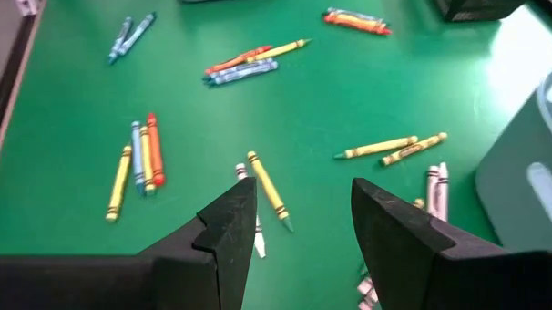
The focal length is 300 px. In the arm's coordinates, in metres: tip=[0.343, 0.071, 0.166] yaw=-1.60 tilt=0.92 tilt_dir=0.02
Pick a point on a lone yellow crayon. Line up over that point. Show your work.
Lone yellow crayon: at (269, 191)
Where the gripper would land: (308, 271)
Offset right in the picture ≈ -0.034 m
Offset up in the picture ≈ 0.071 m
Picture right, in the arm's axes = (cos(yaw), sin(yaw)) = (cos(-1.60), sin(-1.60)) = (-0.029, -1.000)
Picture up, in the arm's axes = (-sin(yaw), cos(yaw)) = (1.000, -0.029)
Move = offset right * picture right + offset up * picture up = -0.034 * (-0.029, -1.000) + 0.071 * (1.000, -0.029) = (0.072, 0.032) m
Target = tip + move = (0.343, 0.071) + (0.072, 0.032) = (0.415, 0.103) m
Distance to move = sqrt(0.072^2 + 0.032^2) = 0.079 m
Lined up before the move (within 0.02 m)? 0.079 >= 0.02, so no
